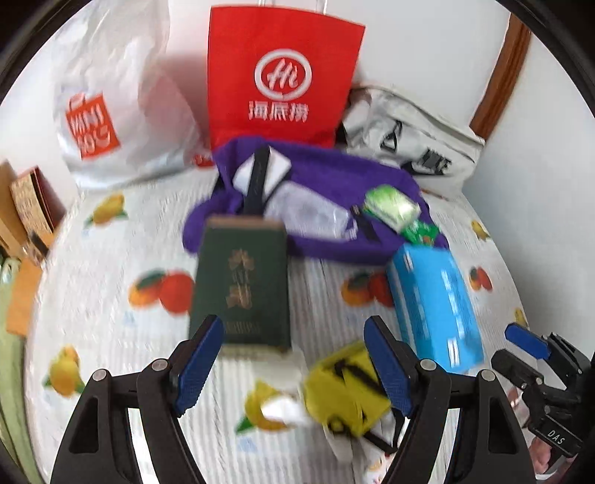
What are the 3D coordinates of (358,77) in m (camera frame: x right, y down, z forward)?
(0.140, -0.391, 0.363)

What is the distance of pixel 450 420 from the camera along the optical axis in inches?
7.02

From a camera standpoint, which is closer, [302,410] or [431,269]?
[302,410]

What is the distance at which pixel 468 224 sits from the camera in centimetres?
41.0

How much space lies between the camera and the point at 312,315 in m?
0.24

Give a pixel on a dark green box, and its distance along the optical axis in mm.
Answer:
[241,287], 174 mm

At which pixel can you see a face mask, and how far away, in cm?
[308, 212], 29.9 cm

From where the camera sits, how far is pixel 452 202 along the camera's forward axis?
0.45 m

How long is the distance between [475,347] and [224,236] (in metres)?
0.29

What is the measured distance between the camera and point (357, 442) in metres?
0.15

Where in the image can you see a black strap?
[260, 175]

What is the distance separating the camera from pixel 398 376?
0.230 feet

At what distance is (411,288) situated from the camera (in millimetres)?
227

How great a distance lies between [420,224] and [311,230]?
18.0 centimetres

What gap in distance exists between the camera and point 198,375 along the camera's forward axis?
0.252 feet

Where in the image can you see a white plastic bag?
(119, 112)

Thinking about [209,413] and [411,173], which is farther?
[411,173]

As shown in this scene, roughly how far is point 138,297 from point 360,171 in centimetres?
39.8

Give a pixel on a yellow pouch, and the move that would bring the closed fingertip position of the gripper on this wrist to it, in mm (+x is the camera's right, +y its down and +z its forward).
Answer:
(345,387), offset (39, 62, 18)

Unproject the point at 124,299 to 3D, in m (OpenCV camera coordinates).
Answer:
(-0.191, 0.046, 0.203)

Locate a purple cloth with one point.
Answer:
(327, 186)

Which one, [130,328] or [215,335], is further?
[130,328]

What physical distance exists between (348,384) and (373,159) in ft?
1.24
